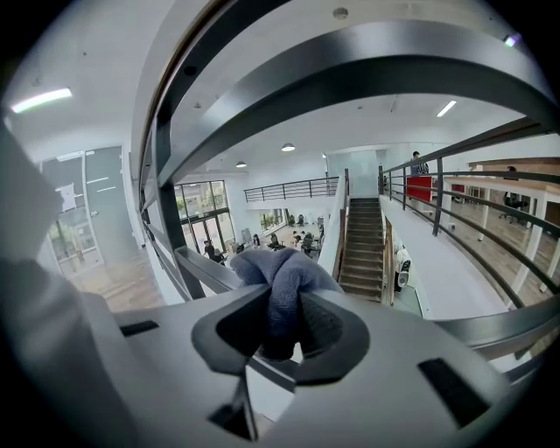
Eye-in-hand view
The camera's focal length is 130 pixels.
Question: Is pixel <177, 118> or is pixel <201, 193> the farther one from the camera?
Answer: Pixel <201, 193>

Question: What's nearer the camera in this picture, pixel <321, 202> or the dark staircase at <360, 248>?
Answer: The dark staircase at <360, 248>

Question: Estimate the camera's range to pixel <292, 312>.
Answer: Around 0.10 m

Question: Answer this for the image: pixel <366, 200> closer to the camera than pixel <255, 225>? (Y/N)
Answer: Y

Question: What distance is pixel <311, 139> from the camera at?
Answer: Around 5.62 m

